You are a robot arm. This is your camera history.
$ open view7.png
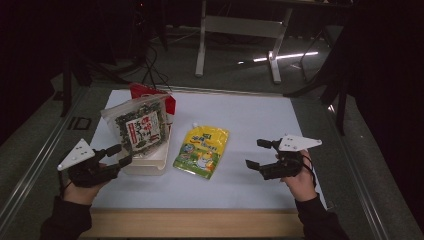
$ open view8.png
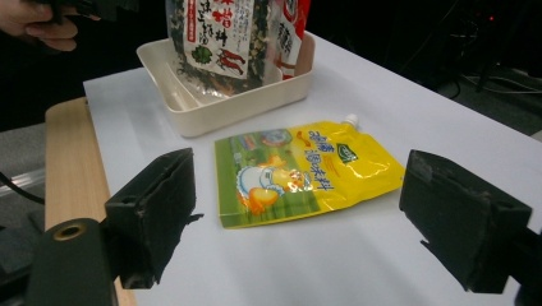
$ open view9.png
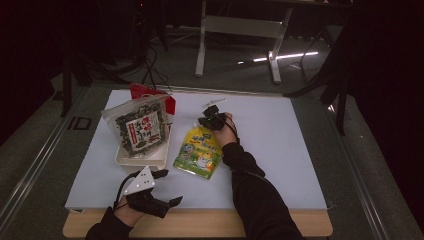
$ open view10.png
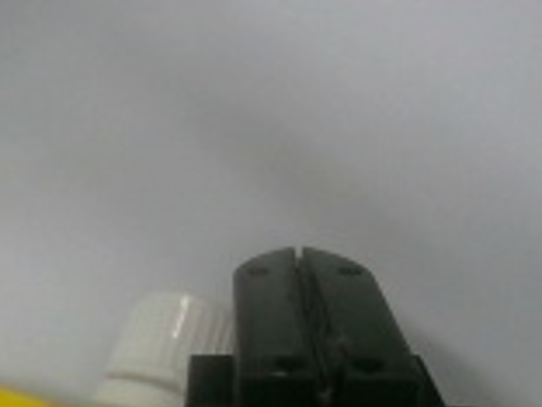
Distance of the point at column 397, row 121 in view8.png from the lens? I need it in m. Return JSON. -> {"result_m": 0.400}
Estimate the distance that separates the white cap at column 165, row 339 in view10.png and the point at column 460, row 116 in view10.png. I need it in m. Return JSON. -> {"result_m": 0.091}
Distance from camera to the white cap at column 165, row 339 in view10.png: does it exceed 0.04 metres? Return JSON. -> {"result": true}
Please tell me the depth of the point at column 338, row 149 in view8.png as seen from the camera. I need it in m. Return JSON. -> {"result_m": 0.341}
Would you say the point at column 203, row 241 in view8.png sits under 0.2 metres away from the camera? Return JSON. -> {"result": false}
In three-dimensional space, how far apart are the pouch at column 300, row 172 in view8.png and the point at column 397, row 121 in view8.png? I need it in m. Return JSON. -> {"result_m": 0.191}
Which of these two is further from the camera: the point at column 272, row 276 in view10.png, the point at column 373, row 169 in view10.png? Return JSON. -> {"result": "point at column 373, row 169 in view10.png"}
